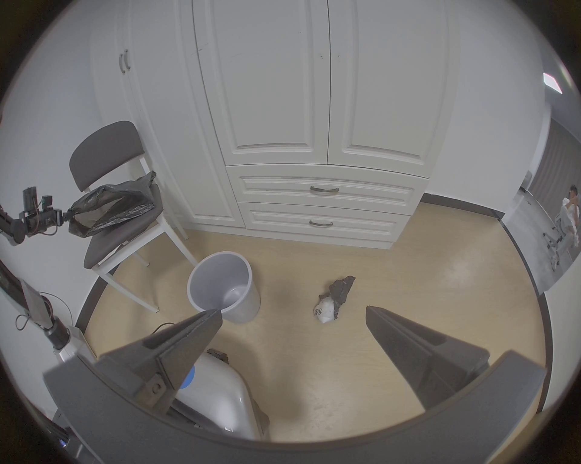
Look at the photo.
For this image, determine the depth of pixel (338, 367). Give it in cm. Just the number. 44.3
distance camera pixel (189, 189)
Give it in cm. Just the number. 70.9
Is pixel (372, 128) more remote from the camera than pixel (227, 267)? No.
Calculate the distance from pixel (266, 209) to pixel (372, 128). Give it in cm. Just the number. 53.0
